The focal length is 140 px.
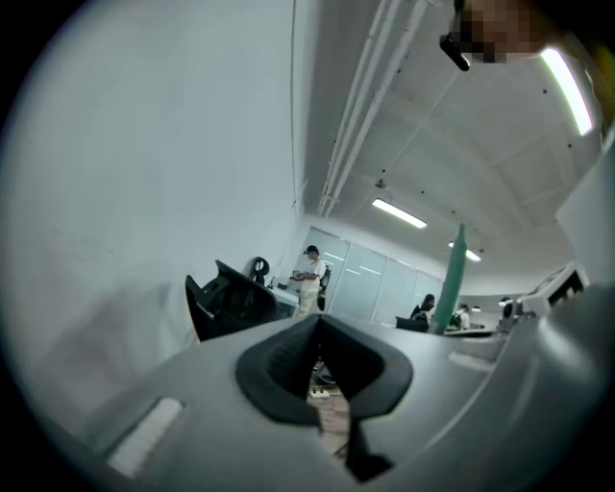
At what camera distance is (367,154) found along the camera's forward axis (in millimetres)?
2455

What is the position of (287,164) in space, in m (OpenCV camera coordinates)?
(-0.247, -0.840, 1.376)

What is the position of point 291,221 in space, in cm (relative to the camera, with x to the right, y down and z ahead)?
(-36.7, -44.5, 261.5)

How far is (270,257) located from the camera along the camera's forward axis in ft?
6.69

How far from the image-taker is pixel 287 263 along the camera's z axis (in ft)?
10.56

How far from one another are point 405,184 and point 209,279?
12.070ft

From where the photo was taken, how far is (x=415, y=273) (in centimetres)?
376.2

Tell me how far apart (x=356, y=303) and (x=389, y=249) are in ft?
5.72

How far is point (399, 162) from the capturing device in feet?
7.76

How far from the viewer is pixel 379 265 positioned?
11.978ft

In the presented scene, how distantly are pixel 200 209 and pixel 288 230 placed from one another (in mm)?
2074

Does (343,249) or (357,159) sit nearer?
(357,159)

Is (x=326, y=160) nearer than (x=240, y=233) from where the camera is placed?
No

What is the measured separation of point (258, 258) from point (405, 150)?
9.844 feet

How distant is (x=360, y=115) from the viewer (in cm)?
122.2

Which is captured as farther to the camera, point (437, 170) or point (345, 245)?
point (345, 245)

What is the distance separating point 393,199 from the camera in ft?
10.61

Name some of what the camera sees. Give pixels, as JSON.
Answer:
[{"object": "green handle", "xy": [454, 284]}]
